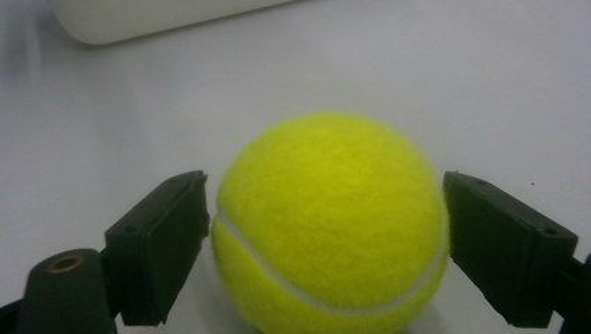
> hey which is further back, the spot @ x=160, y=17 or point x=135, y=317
the spot @ x=160, y=17
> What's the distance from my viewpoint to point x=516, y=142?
0.159 meters
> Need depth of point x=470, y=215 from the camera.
0.080 meters
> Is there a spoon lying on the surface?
No, there is no spoon in view.
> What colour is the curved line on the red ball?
White, but the ball is yellow-green, not red.
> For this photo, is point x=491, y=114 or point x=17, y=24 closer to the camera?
point x=491, y=114
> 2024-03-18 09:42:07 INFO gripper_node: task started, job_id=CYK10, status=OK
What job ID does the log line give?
The job ID in the log line is CYK10.
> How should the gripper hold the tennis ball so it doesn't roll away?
Close the jaws evenly on opposite sides of the ball and squeeze gently but firmly.
